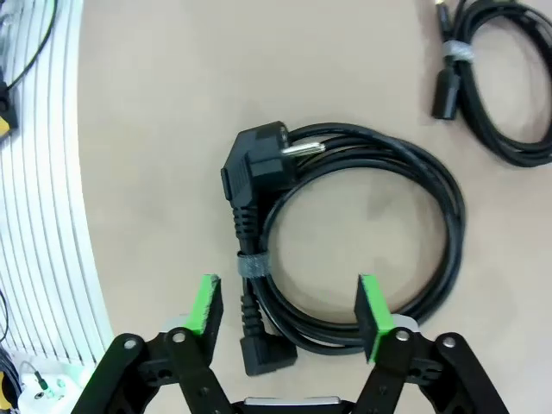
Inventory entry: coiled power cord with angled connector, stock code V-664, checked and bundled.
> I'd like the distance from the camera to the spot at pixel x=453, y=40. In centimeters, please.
15.6
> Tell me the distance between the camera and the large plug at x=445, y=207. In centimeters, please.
17.6
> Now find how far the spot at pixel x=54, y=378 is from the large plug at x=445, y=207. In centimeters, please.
58.5
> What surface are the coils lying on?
A plain beige surface
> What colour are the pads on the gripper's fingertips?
The pads on the gripper's fingertips are bright green.
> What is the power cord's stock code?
The power cord's stock code is V-664.
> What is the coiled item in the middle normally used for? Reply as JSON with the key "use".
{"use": "connecting an electrical device to mains power"}
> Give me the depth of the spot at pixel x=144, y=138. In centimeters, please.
18.8
